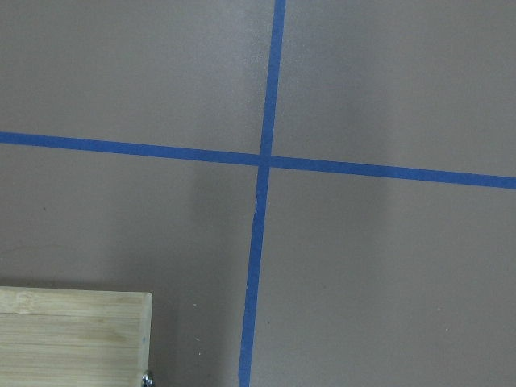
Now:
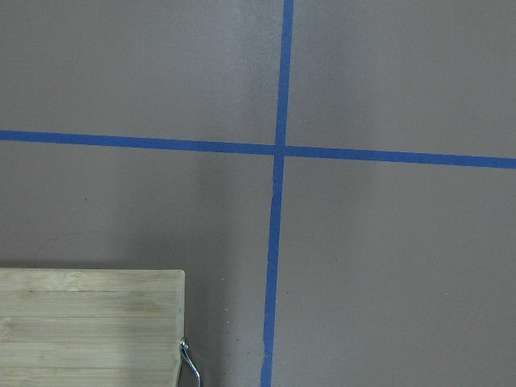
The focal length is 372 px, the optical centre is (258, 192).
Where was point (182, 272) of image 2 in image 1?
[149, 295]
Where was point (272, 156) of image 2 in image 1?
[255, 167]
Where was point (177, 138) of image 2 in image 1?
[151, 143]
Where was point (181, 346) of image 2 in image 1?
[144, 381]
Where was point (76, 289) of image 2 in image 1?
[27, 312]
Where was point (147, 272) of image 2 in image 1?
[109, 294]
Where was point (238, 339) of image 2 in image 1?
[210, 374]
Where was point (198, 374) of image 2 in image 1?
out of view
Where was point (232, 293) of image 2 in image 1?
[205, 321]
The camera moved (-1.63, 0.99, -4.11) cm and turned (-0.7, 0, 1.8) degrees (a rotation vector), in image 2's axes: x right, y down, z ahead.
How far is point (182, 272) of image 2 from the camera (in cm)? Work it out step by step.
In image 1: (149, 295)
Lens distortion: small
With the camera's turn undone = (149, 295) rotated by (0.7, 0, -1.8) degrees = (153, 293)
Disparity in x = 153 - 182 = -29 px
Pixels from centre = 153 - 258 = -105 px
Depth = (focal length * move right - pixels from centre * move ahead) / disparity = (372 * (-1.63) - (-105) * (-4.11)) / (-29) = (-606.36 - 431.55) / (-29) = -1037.91 / (-29) = 35.8 cm
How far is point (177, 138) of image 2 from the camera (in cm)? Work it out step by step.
In image 1: (151, 143)
Lens distortion: small
With the camera's turn undone = (151, 143) rotated by (0.7, 0, -1.8) degrees = (149, 142)
Disparity in x = 149 - 177 = -28 px
Pixels from centre = 149 - 258 = -109 px
Depth = (focal length * move right - pixels from centre * move ahead) / disparity = (372 * (-1.63) - (-109) * (-4.11)) / (-28) = (-606.36 - 447.99) / (-28) = -1054.35 / (-28) = 37.7 cm
